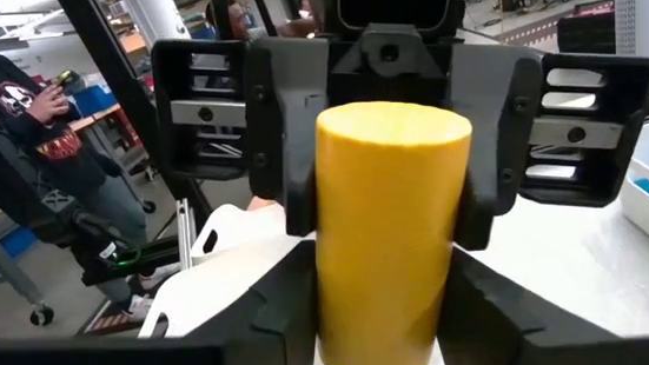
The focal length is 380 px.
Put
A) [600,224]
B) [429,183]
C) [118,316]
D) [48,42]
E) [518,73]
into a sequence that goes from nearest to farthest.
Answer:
[429,183] < [518,73] < [600,224] < [118,316] < [48,42]

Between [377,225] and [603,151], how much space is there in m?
0.124

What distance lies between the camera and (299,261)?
88 millimetres

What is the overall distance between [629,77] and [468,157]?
0.102 m

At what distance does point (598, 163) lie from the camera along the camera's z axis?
0.149 metres

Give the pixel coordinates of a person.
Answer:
(5,110)

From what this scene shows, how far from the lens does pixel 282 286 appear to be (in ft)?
0.245

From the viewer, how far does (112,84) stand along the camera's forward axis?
0.520 meters

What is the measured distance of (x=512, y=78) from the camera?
12.0 centimetres

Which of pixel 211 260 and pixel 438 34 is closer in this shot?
pixel 438 34

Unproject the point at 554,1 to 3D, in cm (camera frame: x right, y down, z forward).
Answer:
(255.4, -200.9, 423.2)

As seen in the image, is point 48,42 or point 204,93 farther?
point 48,42

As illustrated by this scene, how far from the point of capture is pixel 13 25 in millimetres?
2989

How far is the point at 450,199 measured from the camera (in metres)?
0.075

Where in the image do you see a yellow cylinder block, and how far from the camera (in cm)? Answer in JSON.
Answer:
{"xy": [391, 234], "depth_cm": 7.4}

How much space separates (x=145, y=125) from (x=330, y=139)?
53.7cm

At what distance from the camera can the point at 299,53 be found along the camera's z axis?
12.7 cm

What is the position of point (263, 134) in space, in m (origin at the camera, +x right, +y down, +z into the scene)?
(-0.022, -0.017, 0.137)

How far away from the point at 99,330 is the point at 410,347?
7.901ft
